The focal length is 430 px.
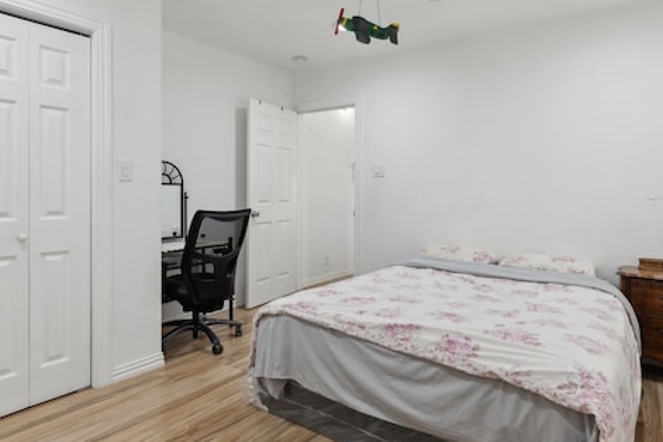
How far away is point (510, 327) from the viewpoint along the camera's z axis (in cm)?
205

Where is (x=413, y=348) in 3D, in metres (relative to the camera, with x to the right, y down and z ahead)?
(0.35, 0.54, 1.90)

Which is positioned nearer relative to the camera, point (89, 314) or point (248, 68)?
point (89, 314)

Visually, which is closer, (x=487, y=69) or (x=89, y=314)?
(x=89, y=314)

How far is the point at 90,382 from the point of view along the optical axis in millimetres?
2641

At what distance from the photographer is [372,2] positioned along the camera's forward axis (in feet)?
9.97

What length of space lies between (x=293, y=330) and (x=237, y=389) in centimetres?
67

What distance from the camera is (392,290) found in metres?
2.69

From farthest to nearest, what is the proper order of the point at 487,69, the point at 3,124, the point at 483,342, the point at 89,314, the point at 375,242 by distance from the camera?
1. the point at 375,242
2. the point at 487,69
3. the point at 89,314
4. the point at 3,124
5. the point at 483,342

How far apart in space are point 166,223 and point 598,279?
10.9ft

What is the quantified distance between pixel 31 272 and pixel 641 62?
412 cm

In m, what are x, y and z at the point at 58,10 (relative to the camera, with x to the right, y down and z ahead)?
(-1.50, -1.15, 2.30)

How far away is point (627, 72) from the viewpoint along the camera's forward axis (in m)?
3.09

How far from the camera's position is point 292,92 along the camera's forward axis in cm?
489

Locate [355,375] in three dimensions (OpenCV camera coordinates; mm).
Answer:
(111, 712, 2060)

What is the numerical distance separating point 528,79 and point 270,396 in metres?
3.06

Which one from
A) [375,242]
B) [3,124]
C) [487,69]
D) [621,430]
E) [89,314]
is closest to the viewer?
[621,430]

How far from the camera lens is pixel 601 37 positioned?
315 cm

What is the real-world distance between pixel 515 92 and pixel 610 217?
1.21 metres

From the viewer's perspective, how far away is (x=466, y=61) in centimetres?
375

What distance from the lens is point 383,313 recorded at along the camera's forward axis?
2183 mm

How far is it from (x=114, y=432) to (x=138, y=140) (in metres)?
1.65

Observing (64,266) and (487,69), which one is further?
(487,69)
